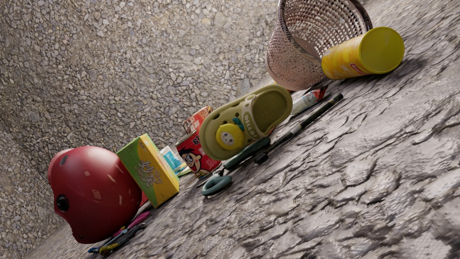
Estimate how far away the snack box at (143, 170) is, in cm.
101.6
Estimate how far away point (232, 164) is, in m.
0.728
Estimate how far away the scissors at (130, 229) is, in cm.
88.5
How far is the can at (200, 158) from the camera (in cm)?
89.6
